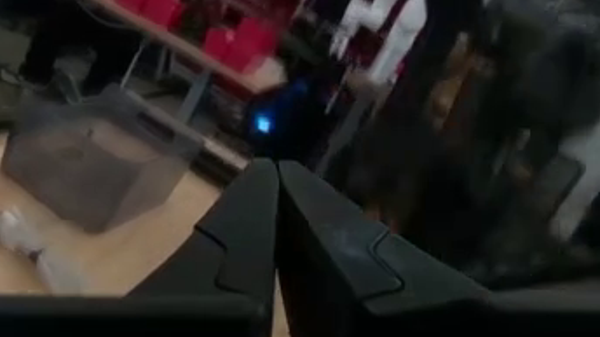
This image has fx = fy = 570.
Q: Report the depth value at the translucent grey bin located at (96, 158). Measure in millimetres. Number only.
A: 503
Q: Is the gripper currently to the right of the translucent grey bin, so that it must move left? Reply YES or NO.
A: YES
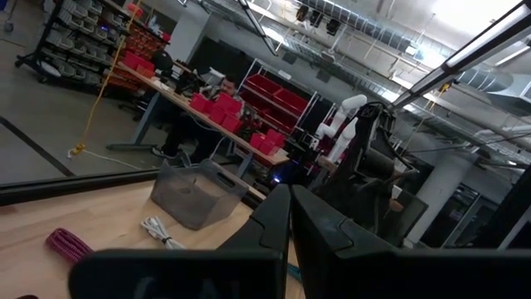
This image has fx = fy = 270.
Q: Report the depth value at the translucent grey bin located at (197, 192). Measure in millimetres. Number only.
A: 501
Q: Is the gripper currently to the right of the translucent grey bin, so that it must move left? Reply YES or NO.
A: YES
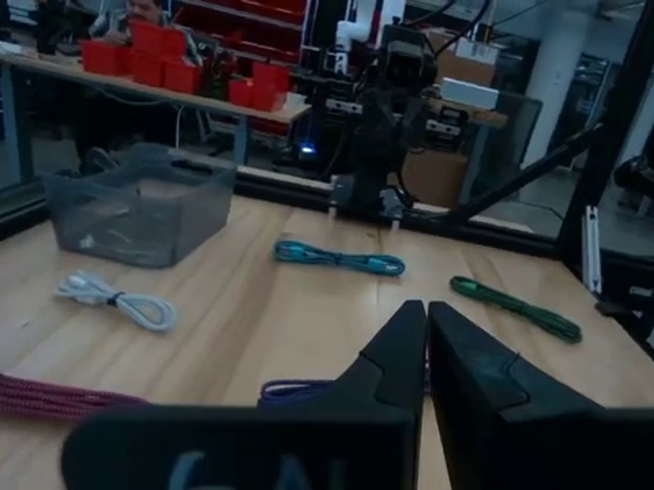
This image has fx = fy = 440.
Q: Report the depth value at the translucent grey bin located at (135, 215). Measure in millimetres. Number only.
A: 441
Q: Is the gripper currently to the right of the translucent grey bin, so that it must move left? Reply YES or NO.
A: YES
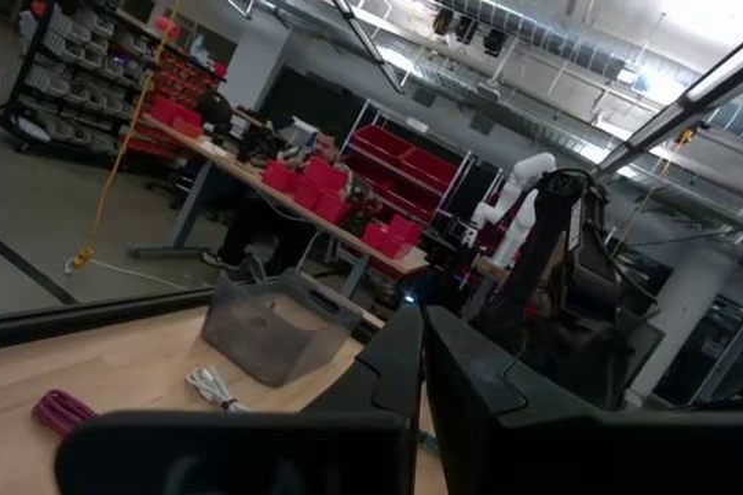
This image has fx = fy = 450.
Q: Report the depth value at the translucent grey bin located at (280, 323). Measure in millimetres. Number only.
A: 502
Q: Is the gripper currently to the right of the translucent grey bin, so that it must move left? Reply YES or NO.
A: YES
